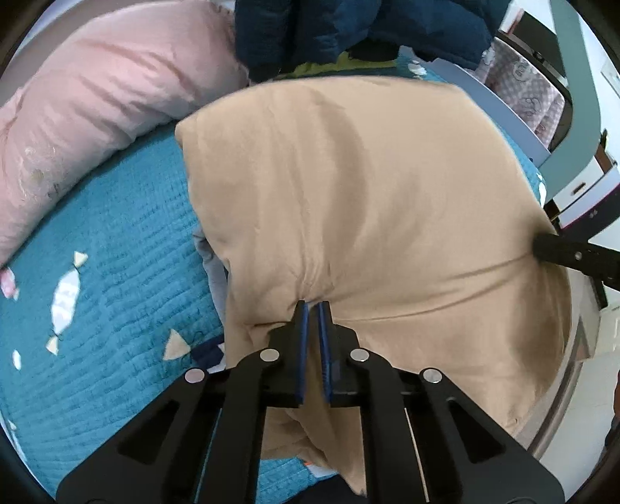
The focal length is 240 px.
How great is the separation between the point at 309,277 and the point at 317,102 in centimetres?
9.2

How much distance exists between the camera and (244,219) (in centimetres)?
10.2

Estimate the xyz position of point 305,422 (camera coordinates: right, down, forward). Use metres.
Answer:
(-0.003, 0.089, 0.100)

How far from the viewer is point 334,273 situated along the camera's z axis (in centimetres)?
10.9

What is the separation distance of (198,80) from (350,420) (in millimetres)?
385

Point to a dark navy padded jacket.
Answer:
(310, 30)

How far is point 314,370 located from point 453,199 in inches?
4.67

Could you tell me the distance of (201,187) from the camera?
102 millimetres

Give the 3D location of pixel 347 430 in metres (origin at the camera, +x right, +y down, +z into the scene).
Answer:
(0.019, 0.094, 0.096)

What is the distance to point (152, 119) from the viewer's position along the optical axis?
0.245 meters

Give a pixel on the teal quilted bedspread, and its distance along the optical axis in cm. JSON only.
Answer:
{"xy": [116, 239], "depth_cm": 23.2}

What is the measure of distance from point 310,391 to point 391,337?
4.9cm

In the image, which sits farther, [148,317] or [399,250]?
[148,317]

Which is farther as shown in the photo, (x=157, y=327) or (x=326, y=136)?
(x=157, y=327)

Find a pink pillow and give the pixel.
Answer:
(97, 113)

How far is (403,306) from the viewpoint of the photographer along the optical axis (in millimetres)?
115

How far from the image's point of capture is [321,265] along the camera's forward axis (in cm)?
10.7

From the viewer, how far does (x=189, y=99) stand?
0.252m

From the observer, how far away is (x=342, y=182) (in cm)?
10.9

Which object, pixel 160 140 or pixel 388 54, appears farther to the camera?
pixel 388 54

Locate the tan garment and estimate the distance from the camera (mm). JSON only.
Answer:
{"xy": [367, 201], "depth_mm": 108}
